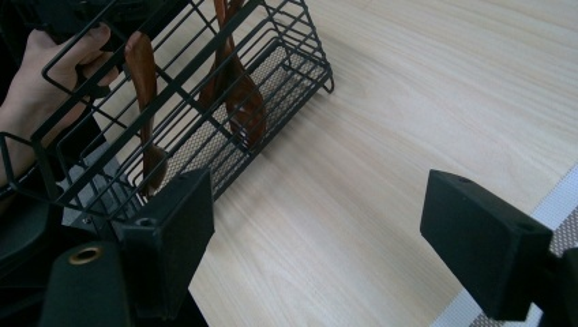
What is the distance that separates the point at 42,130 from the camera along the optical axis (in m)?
0.209

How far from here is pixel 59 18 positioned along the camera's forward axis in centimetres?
26.5

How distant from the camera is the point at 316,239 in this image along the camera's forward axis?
23.7 centimetres

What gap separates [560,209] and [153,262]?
0.235m

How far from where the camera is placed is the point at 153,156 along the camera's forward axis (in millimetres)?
238

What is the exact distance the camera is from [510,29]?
9.64 inches

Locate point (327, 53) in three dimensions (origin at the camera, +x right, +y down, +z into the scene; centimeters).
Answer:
(4.1, -11.5, 31.0)

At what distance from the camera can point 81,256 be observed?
0.061 m

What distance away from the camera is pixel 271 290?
235 mm

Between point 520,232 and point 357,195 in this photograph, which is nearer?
point 520,232

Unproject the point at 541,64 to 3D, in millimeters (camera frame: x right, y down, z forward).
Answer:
(193, -75, 224)

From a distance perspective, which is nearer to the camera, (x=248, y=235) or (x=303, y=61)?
(x=248, y=235)

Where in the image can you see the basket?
[184, 102]

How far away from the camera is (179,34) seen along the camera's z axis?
1.421 feet

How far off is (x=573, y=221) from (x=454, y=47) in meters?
0.160

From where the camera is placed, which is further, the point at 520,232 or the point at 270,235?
the point at 270,235

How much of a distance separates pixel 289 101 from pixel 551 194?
218 mm

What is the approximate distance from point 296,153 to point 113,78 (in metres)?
0.243
